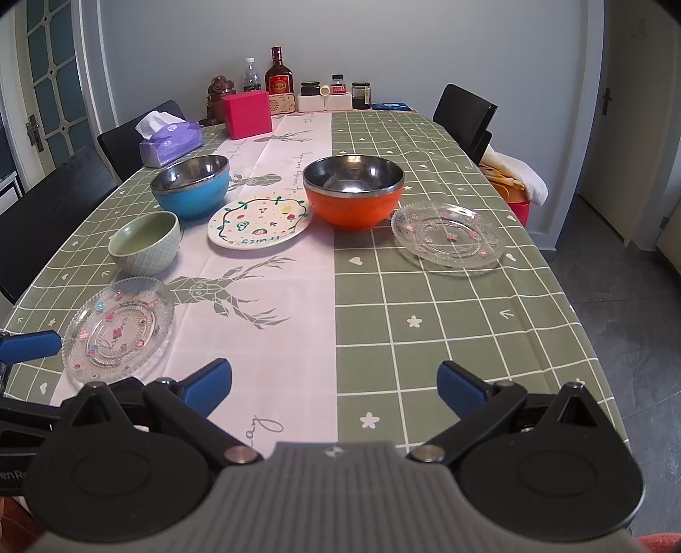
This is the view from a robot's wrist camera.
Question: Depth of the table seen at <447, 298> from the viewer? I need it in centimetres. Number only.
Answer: 31.5

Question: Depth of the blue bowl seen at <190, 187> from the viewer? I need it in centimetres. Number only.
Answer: 39.5

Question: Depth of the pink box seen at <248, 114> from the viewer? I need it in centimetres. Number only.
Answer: 74.7

